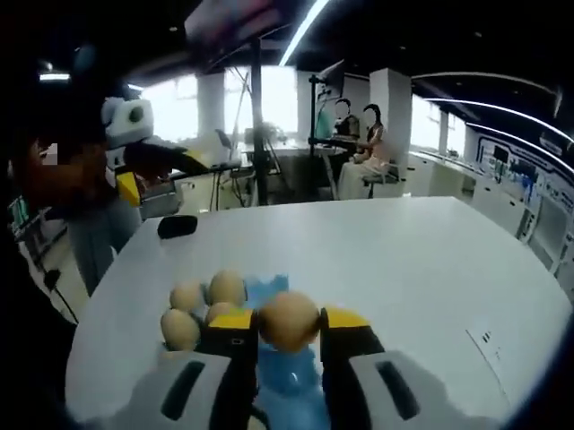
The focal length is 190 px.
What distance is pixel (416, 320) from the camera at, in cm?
The depth is 17.6 cm.
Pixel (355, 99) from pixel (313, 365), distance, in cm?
Looks like 511.0 cm.
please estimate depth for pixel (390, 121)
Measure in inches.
I'd say 123.1 in.
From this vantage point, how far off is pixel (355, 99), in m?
Roughly 3.808 m from the viewpoint.
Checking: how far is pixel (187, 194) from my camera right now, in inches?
About 114.3 in from the camera.
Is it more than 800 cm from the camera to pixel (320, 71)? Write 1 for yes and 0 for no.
0
